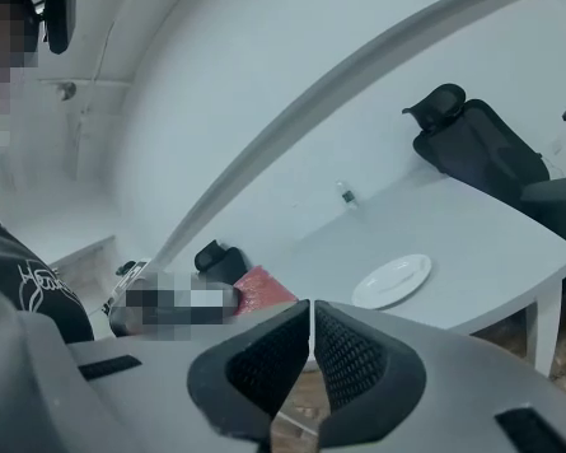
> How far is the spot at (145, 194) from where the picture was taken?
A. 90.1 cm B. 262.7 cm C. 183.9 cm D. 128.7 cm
C.
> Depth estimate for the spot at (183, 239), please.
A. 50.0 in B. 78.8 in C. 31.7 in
B.
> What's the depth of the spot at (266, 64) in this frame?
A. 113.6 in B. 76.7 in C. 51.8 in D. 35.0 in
D.
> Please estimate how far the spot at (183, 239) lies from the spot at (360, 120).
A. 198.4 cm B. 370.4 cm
A.
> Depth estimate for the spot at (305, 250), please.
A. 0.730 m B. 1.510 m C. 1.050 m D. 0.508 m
C.
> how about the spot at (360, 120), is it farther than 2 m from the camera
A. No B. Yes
A.
